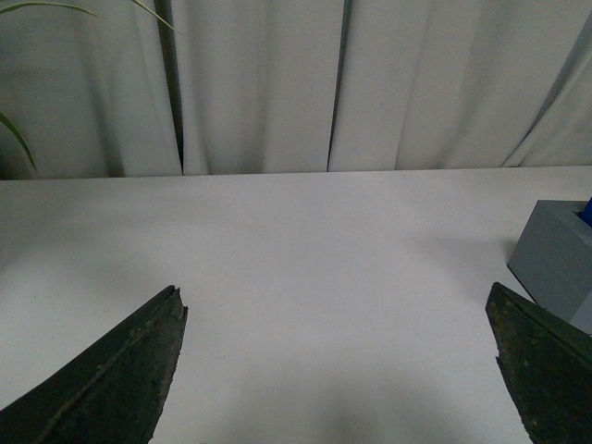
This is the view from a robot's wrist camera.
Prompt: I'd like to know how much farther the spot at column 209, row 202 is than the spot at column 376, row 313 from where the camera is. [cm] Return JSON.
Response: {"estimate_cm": 15.4}

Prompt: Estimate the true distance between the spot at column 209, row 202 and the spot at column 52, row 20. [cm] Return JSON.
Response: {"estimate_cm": 26.2}

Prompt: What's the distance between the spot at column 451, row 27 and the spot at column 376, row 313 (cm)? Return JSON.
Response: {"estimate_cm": 36.2}

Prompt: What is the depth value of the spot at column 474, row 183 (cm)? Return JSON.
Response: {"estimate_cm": 55.3}

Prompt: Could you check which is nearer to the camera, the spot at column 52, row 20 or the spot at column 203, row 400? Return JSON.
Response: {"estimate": "spot at column 203, row 400"}

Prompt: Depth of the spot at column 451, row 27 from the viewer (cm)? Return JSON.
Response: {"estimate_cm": 44.9}

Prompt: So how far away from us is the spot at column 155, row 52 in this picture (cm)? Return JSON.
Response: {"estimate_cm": 42.2}

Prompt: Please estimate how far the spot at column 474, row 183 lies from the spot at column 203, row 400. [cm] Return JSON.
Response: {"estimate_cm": 48.2}

